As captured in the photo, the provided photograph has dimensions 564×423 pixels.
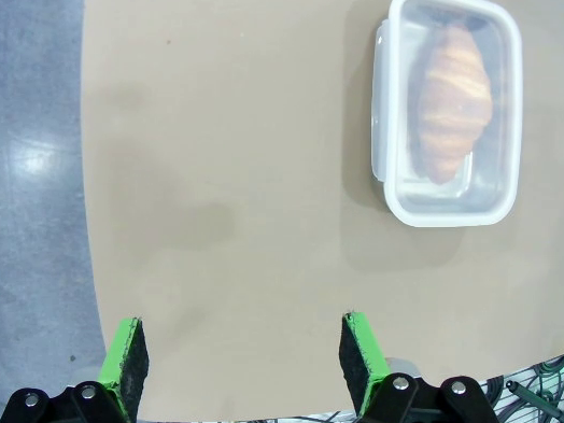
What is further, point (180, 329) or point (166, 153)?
point (180, 329)

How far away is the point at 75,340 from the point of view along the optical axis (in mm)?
1198

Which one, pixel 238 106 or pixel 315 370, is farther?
pixel 315 370

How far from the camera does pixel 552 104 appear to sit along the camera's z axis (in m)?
0.360

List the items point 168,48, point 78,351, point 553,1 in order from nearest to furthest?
1. point 168,48
2. point 553,1
3. point 78,351

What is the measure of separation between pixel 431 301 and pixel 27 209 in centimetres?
120.0

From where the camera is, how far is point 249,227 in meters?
0.337

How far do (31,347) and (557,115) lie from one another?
1.603m

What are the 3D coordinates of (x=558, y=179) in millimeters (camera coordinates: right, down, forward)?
(327, -40, 382)

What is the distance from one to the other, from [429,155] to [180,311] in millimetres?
274

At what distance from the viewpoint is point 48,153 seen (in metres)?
1.052

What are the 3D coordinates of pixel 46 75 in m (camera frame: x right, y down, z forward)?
(-0.715, -0.423, 0.998)

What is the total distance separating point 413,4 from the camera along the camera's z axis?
1.025 feet

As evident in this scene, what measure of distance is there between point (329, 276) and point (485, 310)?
0.205 meters

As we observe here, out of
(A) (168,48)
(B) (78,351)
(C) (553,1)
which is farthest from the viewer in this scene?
(B) (78,351)

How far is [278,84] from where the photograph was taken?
0.314 meters

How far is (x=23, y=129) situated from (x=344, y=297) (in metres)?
1.140

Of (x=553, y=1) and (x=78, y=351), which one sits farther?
(x=78, y=351)

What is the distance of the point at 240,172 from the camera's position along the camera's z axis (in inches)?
12.80

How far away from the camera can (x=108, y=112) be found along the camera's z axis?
0.969 ft

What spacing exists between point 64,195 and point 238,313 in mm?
983

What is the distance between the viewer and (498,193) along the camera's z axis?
1.217 ft

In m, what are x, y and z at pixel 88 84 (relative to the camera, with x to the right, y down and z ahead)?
(-0.160, -0.107, 0.287)
